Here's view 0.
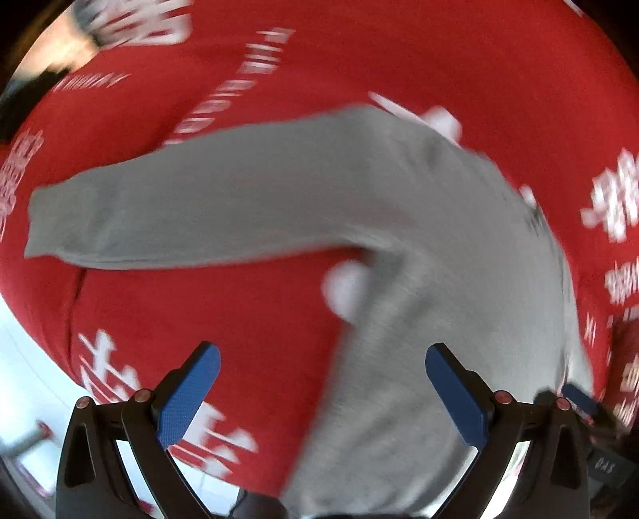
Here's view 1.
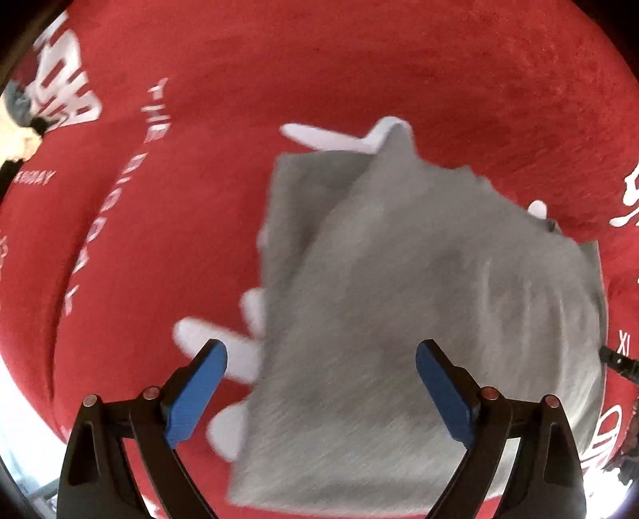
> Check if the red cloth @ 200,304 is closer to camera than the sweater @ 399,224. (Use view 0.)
yes
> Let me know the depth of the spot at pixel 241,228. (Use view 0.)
around 174 millimetres
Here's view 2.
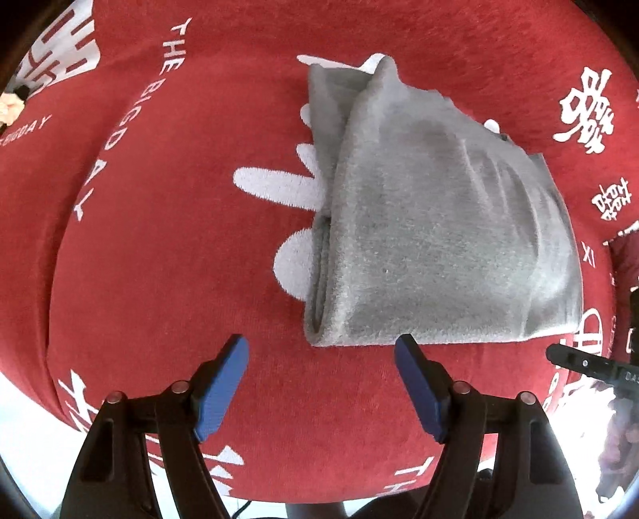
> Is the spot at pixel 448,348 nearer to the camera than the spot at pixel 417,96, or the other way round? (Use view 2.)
the spot at pixel 448,348
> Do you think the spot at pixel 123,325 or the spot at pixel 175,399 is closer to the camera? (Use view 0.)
the spot at pixel 175,399
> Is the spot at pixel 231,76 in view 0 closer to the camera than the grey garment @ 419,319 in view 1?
no
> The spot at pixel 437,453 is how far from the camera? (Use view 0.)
around 173 millimetres
